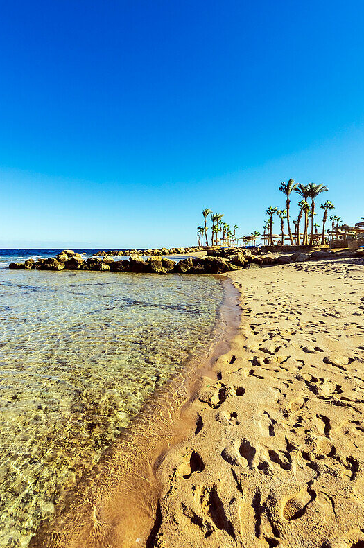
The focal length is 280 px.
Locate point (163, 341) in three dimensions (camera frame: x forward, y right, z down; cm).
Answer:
(763, -52, 171)

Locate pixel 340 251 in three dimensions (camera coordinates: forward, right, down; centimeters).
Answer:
(3247, 1681, -258)

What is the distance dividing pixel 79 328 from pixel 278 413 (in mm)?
6122

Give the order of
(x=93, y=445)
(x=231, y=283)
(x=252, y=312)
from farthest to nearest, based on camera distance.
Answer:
(x=231, y=283)
(x=252, y=312)
(x=93, y=445)

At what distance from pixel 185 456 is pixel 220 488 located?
650mm

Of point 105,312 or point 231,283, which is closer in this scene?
point 105,312

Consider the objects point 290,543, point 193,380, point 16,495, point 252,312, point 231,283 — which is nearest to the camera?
point 290,543

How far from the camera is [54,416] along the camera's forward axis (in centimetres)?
434

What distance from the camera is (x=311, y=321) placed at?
8591 mm

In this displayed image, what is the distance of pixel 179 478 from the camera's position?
3324mm

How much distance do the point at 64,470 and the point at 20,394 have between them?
2103 mm

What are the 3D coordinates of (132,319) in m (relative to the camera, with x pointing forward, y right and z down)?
(9.68, -1.74, 1.50)

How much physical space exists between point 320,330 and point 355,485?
5003 millimetres

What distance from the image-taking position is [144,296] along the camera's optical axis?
1446 cm

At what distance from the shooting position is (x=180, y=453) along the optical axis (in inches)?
146

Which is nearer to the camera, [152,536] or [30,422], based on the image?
[152,536]

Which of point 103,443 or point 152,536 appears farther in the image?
point 103,443

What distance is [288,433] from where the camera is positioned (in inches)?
154

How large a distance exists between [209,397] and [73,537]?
2710 mm

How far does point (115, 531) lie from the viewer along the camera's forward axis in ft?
9.00

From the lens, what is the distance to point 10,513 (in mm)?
2826

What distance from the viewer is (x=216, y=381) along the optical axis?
5.49 meters

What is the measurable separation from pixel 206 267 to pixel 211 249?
46388 mm
